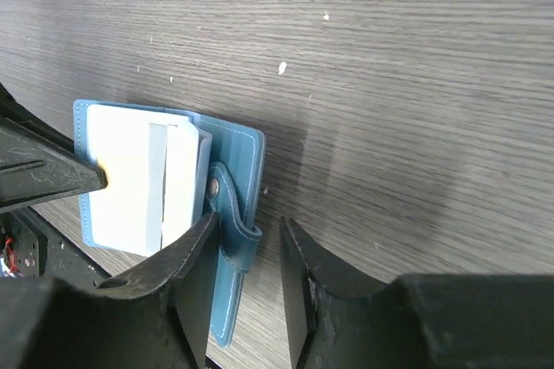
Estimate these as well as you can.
- How far into the scene is the card holder at (238, 147), counting from the camera? No need to be exact. Say it as you would aloud.
- Fifteen centimetres
